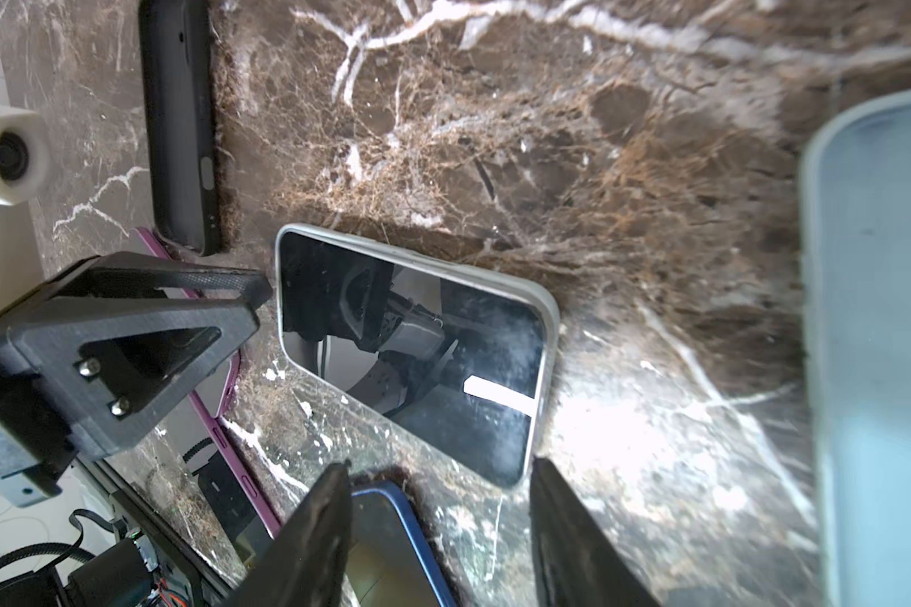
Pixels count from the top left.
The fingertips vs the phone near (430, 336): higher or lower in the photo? Lower.
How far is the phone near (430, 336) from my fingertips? Approximately 67mm.
